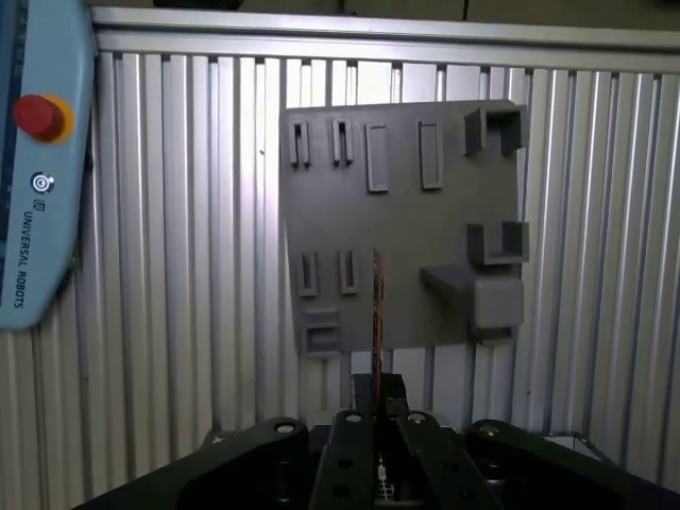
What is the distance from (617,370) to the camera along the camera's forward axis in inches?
15.75

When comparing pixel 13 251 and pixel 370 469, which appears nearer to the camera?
pixel 370 469

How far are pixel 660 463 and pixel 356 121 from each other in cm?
44.3

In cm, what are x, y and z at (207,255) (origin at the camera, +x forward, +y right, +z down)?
(37.0, -11.7, -0.4)

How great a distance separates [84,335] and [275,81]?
0.284 m

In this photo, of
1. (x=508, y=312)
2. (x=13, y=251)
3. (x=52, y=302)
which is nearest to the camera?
(x=508, y=312)

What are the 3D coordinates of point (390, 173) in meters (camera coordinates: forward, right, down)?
(0.364, 0.043, -0.074)

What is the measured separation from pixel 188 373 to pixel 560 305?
13.78 inches

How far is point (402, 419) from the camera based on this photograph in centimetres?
12.0

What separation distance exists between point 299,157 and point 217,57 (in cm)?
11.1

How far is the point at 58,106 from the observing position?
0.316 metres

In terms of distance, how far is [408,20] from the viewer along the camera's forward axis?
0.359m

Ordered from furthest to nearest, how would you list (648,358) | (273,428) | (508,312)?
(648,358) > (508,312) > (273,428)

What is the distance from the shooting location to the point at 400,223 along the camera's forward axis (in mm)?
370

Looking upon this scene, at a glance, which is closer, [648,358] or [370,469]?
[370,469]

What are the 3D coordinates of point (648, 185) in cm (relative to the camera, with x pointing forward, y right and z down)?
(38.4, 28.5, -6.9)

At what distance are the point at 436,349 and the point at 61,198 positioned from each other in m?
0.342

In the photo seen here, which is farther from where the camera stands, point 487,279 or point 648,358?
point 648,358

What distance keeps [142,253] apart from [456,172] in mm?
284

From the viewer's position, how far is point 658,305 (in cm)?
39.5

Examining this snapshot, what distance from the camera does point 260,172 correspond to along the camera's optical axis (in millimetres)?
367

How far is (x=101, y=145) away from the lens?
1.167 ft

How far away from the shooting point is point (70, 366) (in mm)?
374
